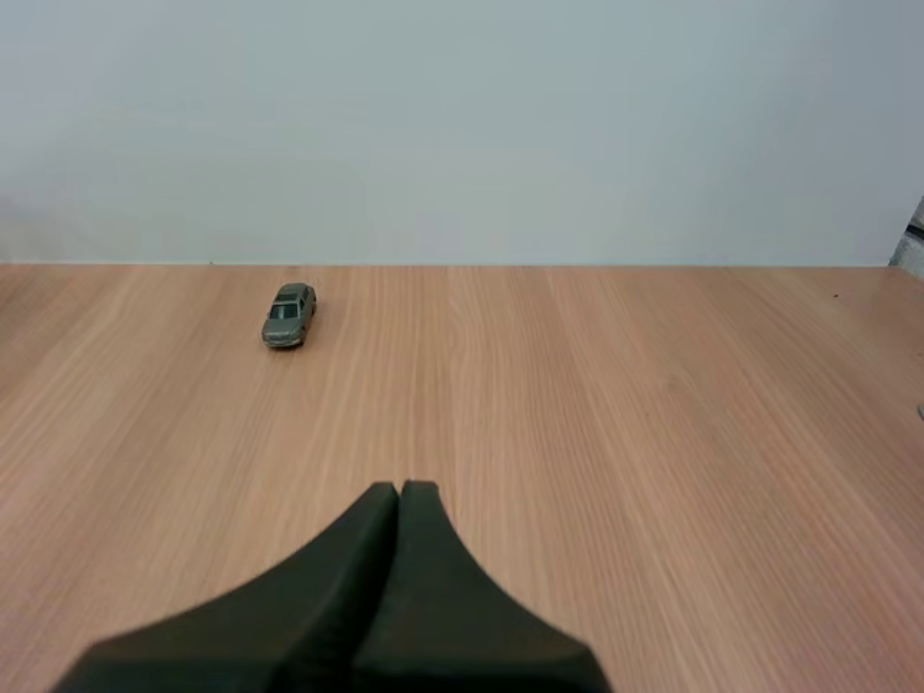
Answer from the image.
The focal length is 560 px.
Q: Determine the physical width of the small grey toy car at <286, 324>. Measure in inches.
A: Roughly 1.1 inches.
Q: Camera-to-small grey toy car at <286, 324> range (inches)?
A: It's 14.7 inches away.
